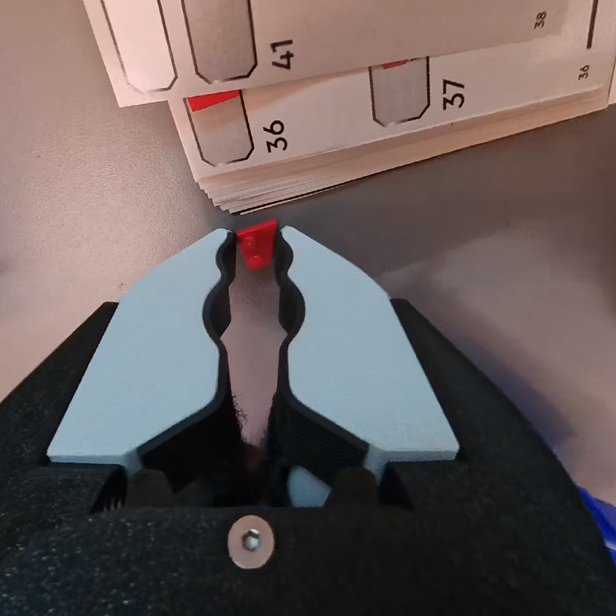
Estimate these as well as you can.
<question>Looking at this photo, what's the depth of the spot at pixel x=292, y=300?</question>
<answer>~98 mm</answer>
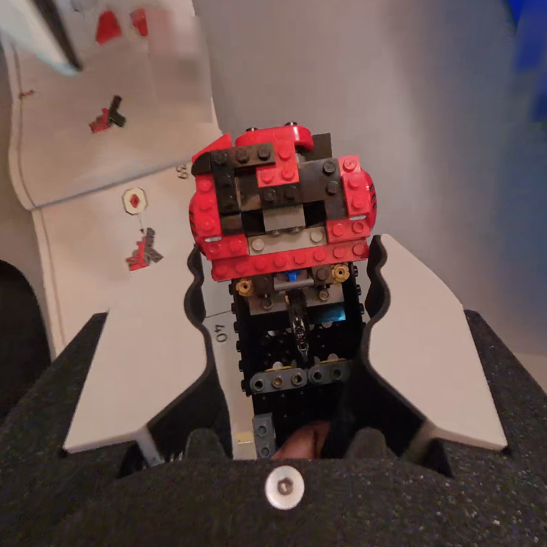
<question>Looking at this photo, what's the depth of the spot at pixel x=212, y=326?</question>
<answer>~183 mm</answer>
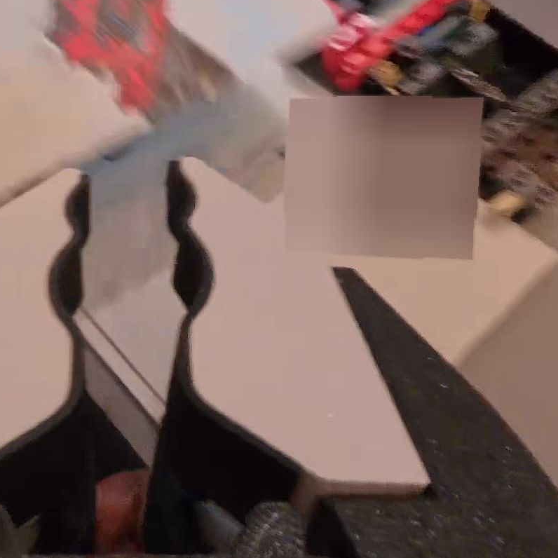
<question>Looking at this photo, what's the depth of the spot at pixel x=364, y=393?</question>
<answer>~81 mm</answer>
